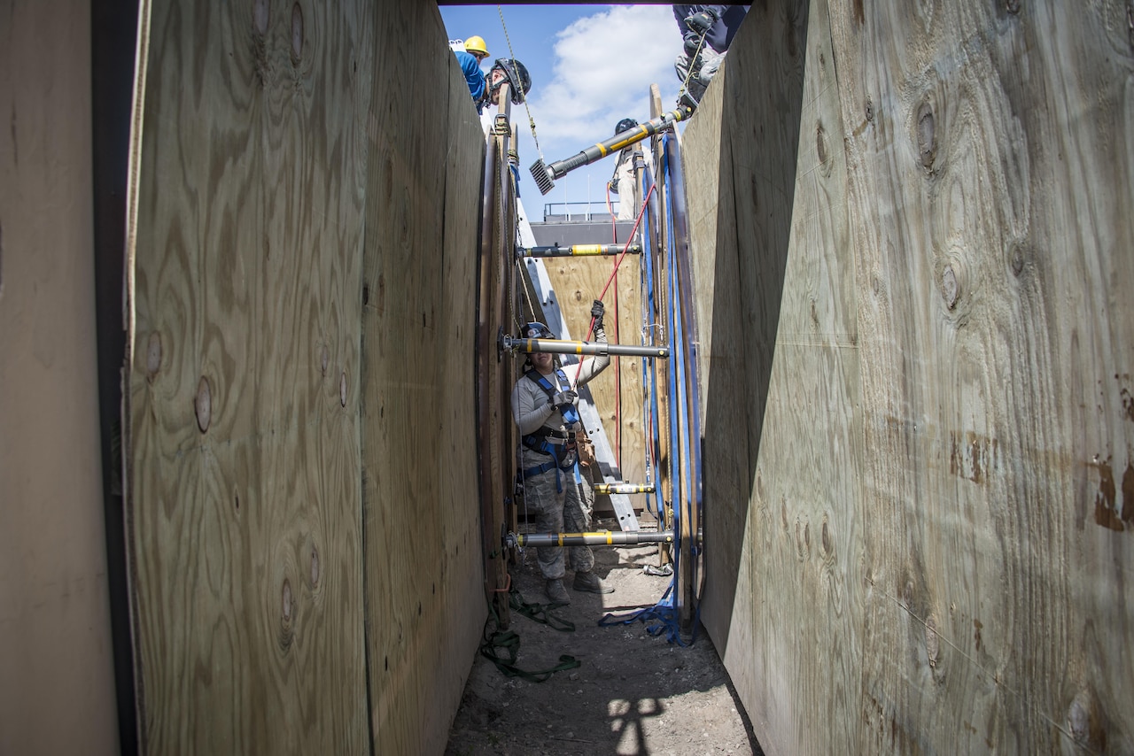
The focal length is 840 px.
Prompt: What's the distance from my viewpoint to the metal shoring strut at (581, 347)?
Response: about 4.477 m

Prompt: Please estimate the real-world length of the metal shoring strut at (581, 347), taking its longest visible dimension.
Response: about 0.901 m

